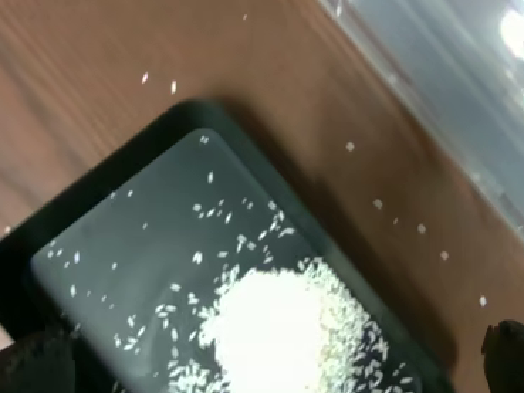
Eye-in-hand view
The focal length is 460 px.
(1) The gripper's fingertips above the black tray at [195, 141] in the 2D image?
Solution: no
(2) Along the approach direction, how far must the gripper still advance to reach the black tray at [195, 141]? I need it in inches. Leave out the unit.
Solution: 9
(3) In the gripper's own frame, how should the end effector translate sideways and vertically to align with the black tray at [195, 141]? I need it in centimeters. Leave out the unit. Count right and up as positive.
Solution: [-6, -5]
